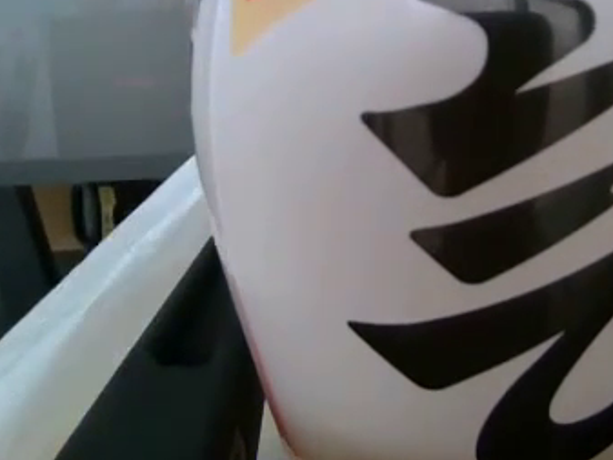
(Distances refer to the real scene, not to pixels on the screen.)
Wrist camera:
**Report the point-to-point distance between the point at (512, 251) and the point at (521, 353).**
~1.4 cm.

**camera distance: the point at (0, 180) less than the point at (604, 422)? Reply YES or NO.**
NO.

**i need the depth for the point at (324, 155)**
~6.0 cm.

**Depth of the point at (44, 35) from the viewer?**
~38.4 cm.

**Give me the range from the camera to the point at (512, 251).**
~5.9 cm.

